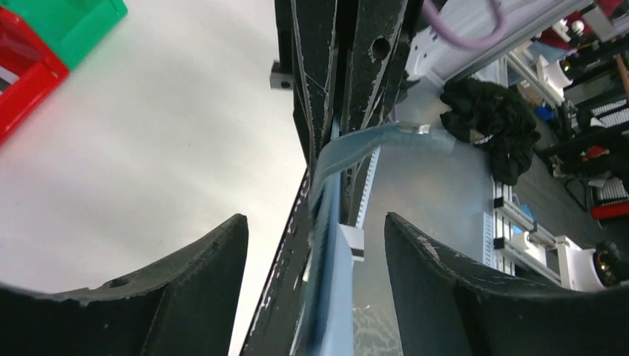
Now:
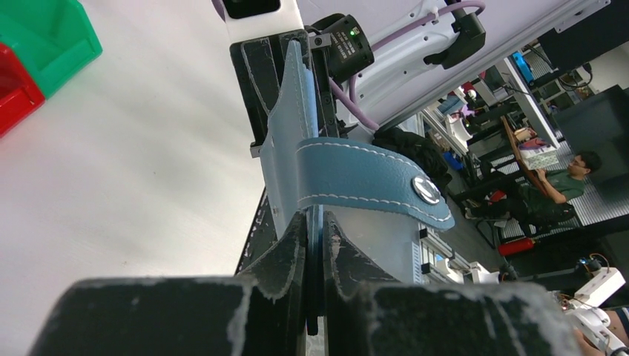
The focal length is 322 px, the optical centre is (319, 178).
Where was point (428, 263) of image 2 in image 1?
[502, 237]
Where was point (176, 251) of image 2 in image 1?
hidden
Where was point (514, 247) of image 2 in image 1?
[612, 210]
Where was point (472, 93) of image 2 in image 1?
[579, 25]
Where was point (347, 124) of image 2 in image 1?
[410, 77]
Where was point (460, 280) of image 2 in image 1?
[541, 257]
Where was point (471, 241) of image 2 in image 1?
[556, 201]
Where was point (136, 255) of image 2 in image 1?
[171, 233]
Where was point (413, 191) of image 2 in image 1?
moved
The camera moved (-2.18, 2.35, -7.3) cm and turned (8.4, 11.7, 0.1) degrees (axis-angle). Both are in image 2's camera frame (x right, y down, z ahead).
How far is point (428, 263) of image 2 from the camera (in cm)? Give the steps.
Match in image 1: (502, 237)
Lens distortion: small
With the camera's turn undone = (502, 237) rotated by (-8.4, -11.7, -0.1) degrees = (428, 280)
Shift in y = 280 - 263 = 17 px
Pixels from centre = 280 - 178 = 102 px
Depth = (focal length * move down - pixels from centre * move ahead) / shift = (322 * 2.35 - 102 * (-7.3)) / 17 = (756.7 - (-744.6)) / 17 = 1501.3 / 17 = 88.3 cm
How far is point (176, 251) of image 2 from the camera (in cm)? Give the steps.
Match in image 1: hidden, so can't triangulate
Estimated depth ~ 44.0 cm
